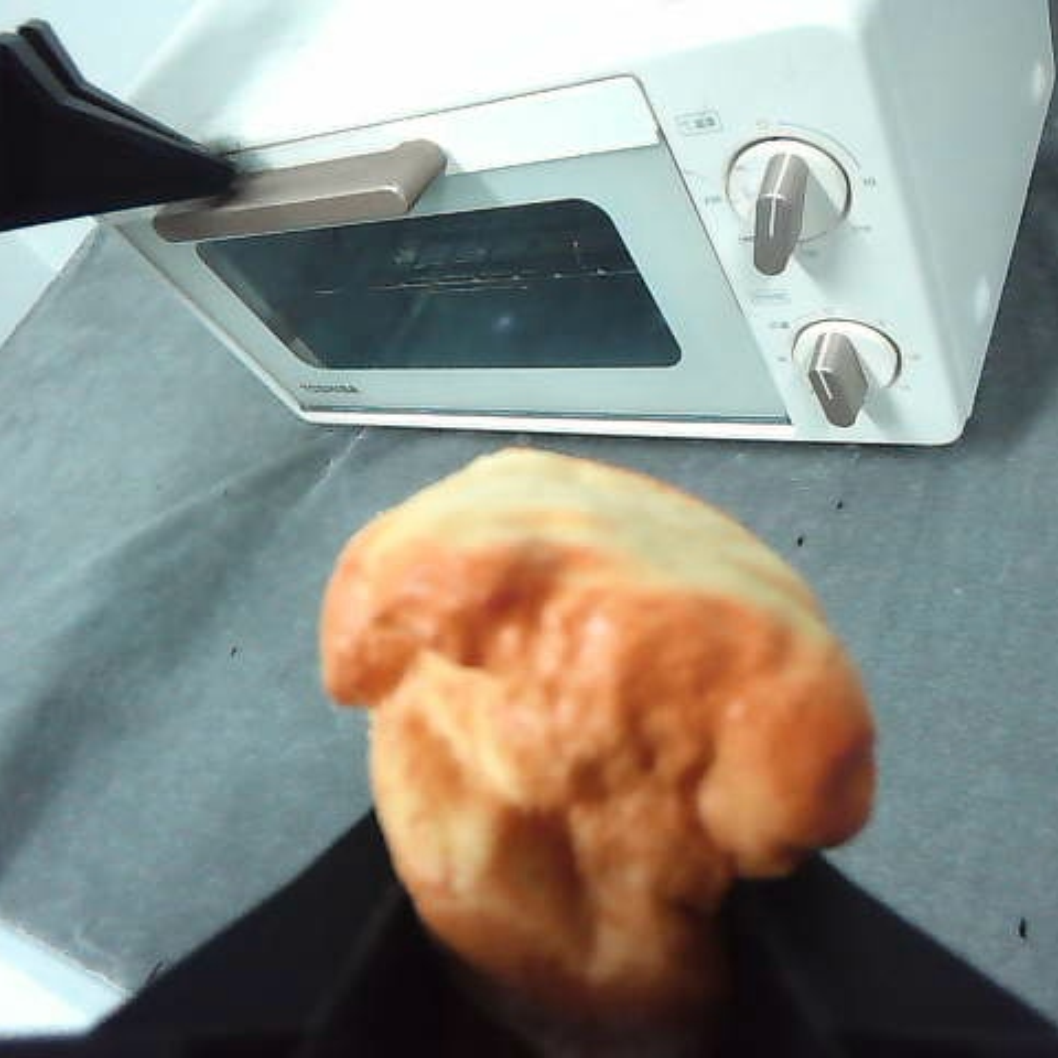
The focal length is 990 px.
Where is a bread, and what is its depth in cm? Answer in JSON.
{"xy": [600, 715], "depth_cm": 7.7}
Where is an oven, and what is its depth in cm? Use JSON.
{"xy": [876, 133], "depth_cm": 26.6}
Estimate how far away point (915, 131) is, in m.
0.279
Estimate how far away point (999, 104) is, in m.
0.359
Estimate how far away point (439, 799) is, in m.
0.080
